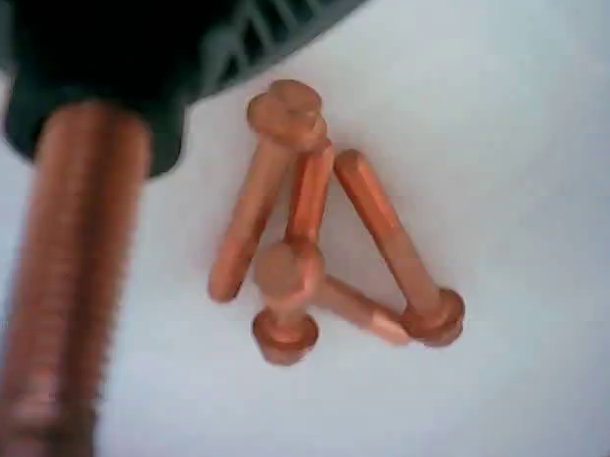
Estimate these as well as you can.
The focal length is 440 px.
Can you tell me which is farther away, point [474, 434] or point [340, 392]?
point [474, 434]

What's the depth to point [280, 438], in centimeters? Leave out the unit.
16.5

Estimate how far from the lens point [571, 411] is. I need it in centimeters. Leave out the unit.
18.5

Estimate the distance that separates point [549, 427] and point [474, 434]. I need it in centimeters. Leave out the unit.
3.2

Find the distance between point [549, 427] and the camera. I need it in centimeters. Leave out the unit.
18.5

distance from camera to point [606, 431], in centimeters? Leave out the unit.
18.2

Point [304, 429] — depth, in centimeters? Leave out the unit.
16.0

